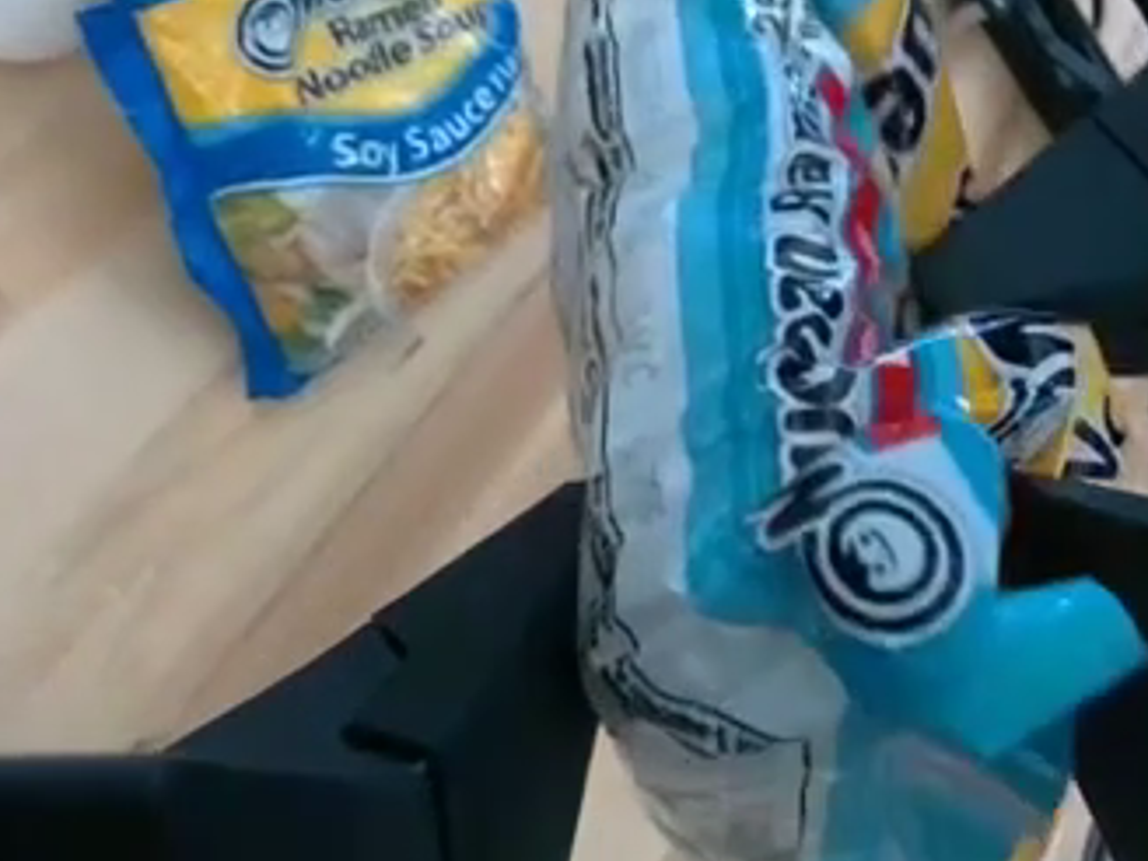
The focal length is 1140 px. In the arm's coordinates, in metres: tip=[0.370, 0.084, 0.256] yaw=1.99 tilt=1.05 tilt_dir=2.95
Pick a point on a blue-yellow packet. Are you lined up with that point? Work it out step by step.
Blue-yellow packet: at (313, 68)
Spot straight below the gripper: (29, 735)
Error right in the picture: about 0.013 m
Error up in the picture: about 0.165 m
Picture right, in the arm's axes = (cos(yaw), sin(yaw)) = (cos(1.99), sin(1.99)) = (-0.407, 0.913)
Picture up, in the arm's axes = (-sin(yaw), cos(yaw)) = (-0.913, -0.407)
Move = error right * picture right + error up * picture up = 0.013 * (-0.407, 0.913) + 0.165 * (-0.913, -0.407) = (-0.156, -0.055) m
New position = tip + move = (0.370, 0.084) + (-0.156, -0.055) = (0.214, 0.029) m
Length of the move = sqrt((-0.156)^2 + (-0.055)^2) = 0.165 m
Lined up (within 0.02 m)? 0.165 >= 0.02, so no
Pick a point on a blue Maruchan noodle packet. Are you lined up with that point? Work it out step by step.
Blue Maruchan noodle packet: at (841, 691)
Spot straight below the gripper: (29, 735)
Error right in the picture: about -0.018 m, ignoring height (the point only appears right of the landing spot because of the viewpoint)
Error up in the picture: about -0.018 m, ignoring height (the point only appears above the landing spot because of the viewpoint)
Picture right, in the arm's axes = (cos(yaw), sin(yaw)) = (cos(1.99), sin(1.99)) = (-0.407, 0.913)
Picture up, in the arm's axes = (-sin(yaw), cos(yaw)) = (-0.913, -0.407)
Move = error right * picture right + error up * picture up = -0.018 * (-0.407, 0.913) + (-0.018) * (-0.913, -0.407) = (0.024, -0.009) m
New position = tip + move = (0.370, 0.084) + (0.024, -0.009) = (0.394, 0.075) m
Length of the move = sqrt(0.024^2 + (-0.009)^2) = 0.026 m
Lined up (within 0.02 m)? 0.026 >= 0.02, so no
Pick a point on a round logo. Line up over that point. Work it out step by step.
Round logo: at (264, 15)
Spot straight below the gripper: (29, 735)
Error right in the picture: about -0.006 m, ignoring height (the point only appears right of the landing spot because of the viewpoint)
Error up in the picture: about 0.164 m
Picture right, in the arm's axes = (cos(yaw), sin(yaw)) = (cos(1.99), sin(1.99)) = (-0.407, 0.913)
Picture up, in the arm's axes = (-sin(yaw), cos(yaw)) = (-0.913, -0.407)
Move = error right * picture right + error up * picture up = -0.006 * (-0.407, 0.913) + 0.164 * (-0.913, -0.407) = (-0.147, -0.072) m
New position = tip + move = (0.370, 0.084) + (-0.147, -0.072) = (0.223, 0.012) m
Length of the move = sqrt((-0.147)^2 + (-0.072)^2) = 0.164 m
Lined up to begin with (within 0.02 m)? 0.164 >= 0.02, so no
